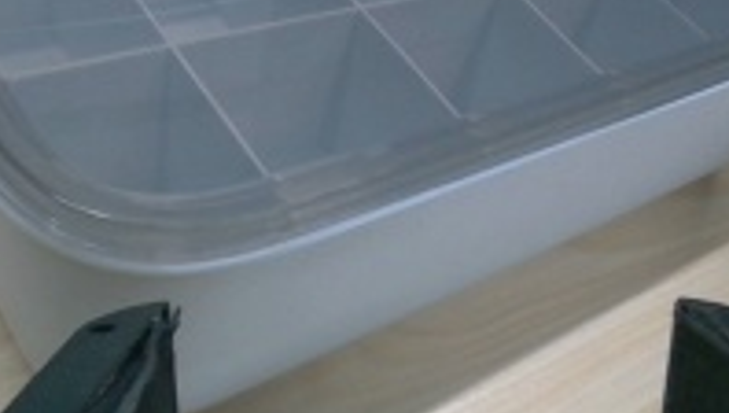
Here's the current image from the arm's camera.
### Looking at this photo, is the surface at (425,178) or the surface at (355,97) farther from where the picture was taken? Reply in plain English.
Looks like the surface at (355,97).

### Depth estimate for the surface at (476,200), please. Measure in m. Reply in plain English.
I'd estimate 0.187m.

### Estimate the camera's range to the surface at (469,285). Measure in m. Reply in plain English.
It's about 0.252m away.

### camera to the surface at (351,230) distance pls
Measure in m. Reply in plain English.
About 0.156m from the camera.

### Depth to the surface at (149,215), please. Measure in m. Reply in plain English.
Around 0.141m.

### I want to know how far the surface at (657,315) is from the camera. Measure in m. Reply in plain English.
The camera is 0.280m from the surface at (657,315).

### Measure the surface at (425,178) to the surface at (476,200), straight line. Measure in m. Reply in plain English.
I'd say 0.024m.

